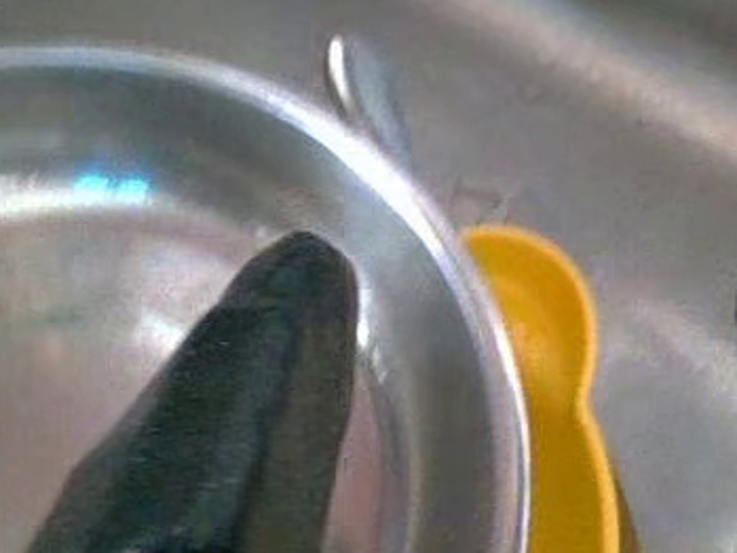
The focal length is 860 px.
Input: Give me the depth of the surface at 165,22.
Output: About 0.282 meters from the camera.
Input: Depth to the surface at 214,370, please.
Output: I'd estimate 0.074 meters.
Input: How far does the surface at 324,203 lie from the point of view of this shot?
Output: Estimated at 0.173 meters.
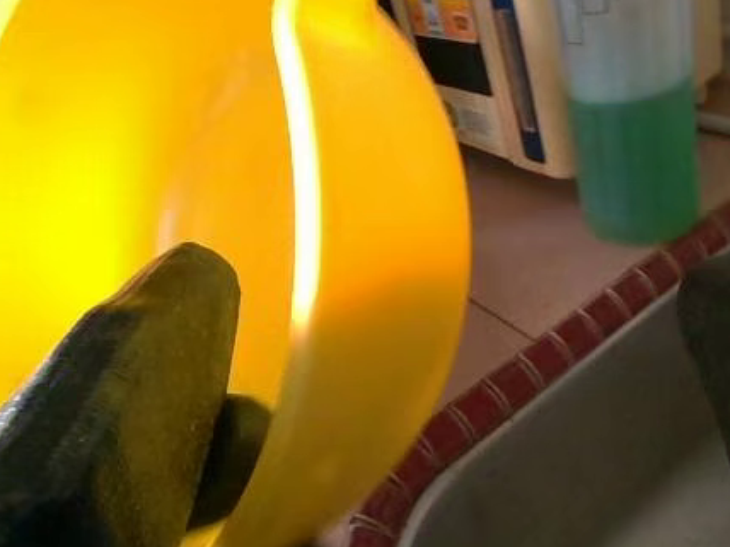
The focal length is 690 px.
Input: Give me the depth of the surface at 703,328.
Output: About 0.091 meters from the camera.
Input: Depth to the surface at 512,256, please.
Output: I'd estimate 0.375 meters.
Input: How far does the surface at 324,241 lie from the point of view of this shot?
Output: Estimated at 0.079 meters.
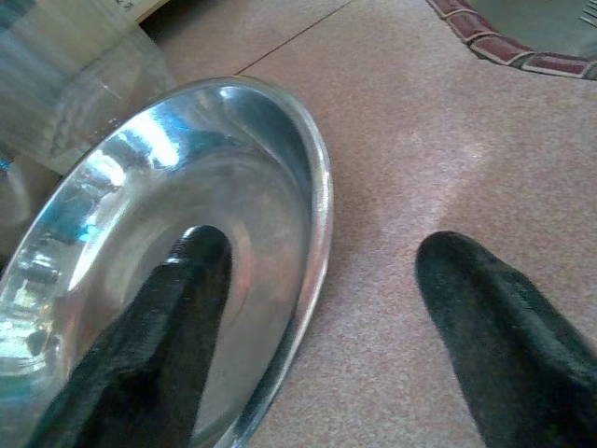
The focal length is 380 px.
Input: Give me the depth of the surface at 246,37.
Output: About 0.224 meters from the camera.
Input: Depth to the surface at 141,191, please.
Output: I'd estimate 0.183 meters.
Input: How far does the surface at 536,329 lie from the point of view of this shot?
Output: Estimated at 0.061 meters.
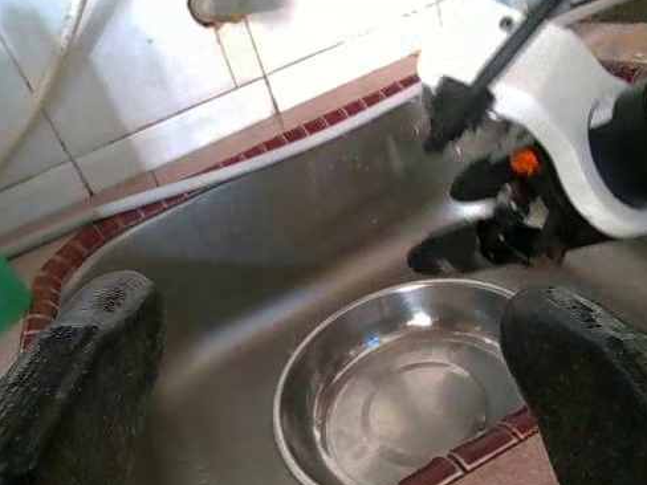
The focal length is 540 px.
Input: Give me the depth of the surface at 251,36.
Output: About 0.494 meters from the camera.
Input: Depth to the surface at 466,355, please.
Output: I'd estimate 0.343 meters.
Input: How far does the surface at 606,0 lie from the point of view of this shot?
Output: Estimated at 0.484 meters.
